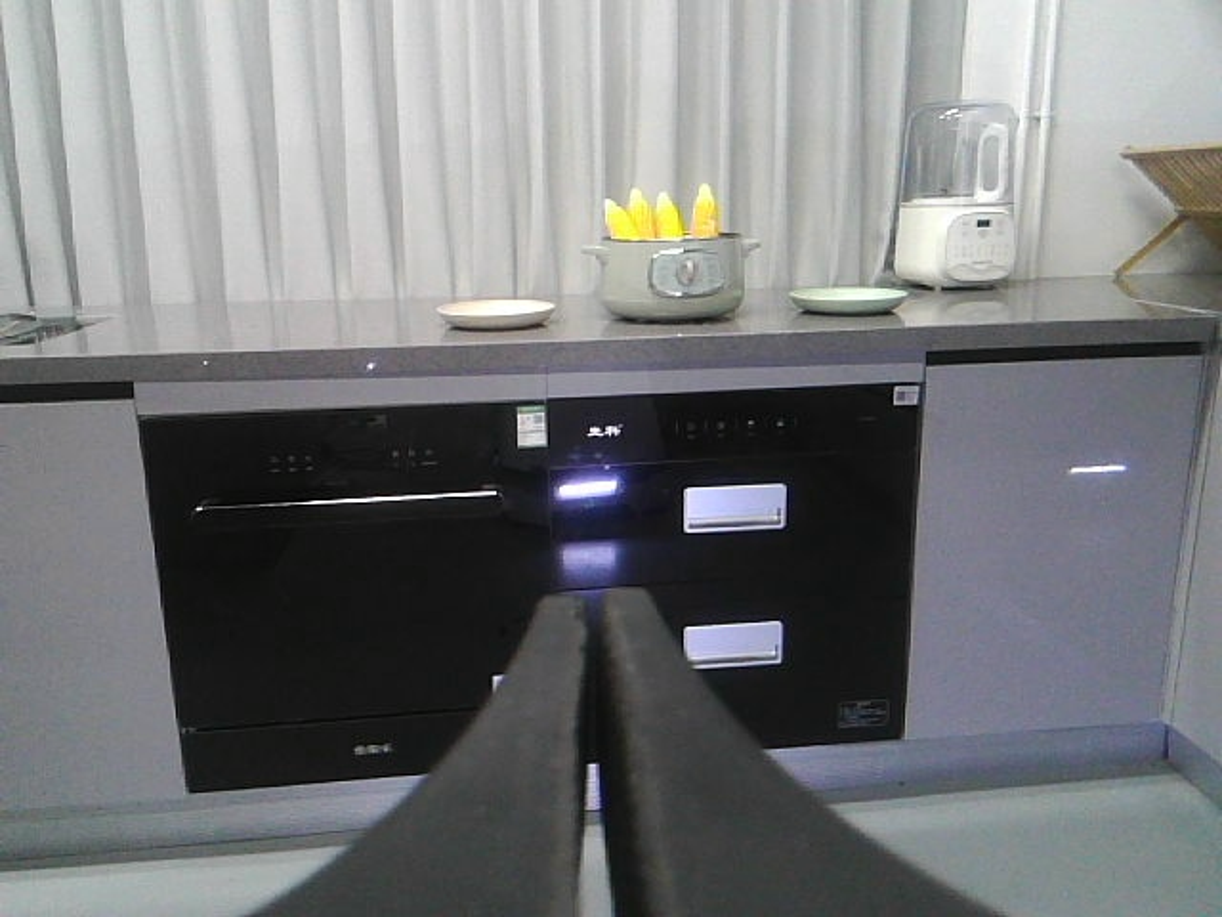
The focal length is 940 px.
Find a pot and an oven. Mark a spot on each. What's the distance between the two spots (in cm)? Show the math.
Pot: at (655, 277), depth ≈ 146.4 cm
Oven: at (358, 558), depth ≈ 140.9 cm
Difference in the image plane ≈ 61.8 cm
Depth difference = 146.4 - 140.9 = 5.5 cm
Straight-line distance = sqrt(difference in the image plane^2 + depth difference^2) = sqrt(61.8^2 + 5.5^2) = 62.0 cm
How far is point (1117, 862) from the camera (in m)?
1.44
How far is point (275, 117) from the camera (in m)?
1.83
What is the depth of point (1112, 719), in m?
1.64
